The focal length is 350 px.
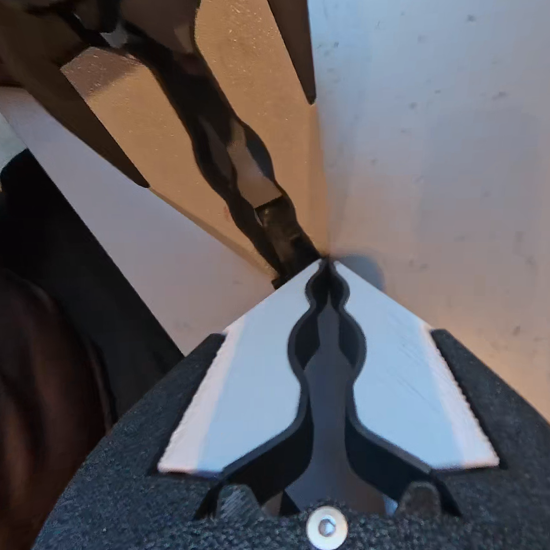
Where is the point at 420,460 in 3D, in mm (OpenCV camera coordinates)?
(27, 34, 59)

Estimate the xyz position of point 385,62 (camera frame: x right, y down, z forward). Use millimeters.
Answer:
(56, -104, 177)

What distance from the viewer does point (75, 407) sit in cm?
27.0

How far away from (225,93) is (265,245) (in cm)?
5.7

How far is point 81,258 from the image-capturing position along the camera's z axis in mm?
334

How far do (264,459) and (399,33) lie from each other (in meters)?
0.20

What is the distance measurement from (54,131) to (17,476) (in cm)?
20.4

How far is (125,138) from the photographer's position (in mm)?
135

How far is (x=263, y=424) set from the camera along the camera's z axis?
7.0cm

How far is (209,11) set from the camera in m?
0.11

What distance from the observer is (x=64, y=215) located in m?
0.35

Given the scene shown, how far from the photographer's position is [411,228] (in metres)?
0.16

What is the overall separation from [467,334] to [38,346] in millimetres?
287

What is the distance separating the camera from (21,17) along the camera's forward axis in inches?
4.80

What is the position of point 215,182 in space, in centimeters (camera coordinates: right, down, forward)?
(-2.0, -3.4, 14.2)

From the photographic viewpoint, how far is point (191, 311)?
0.601ft
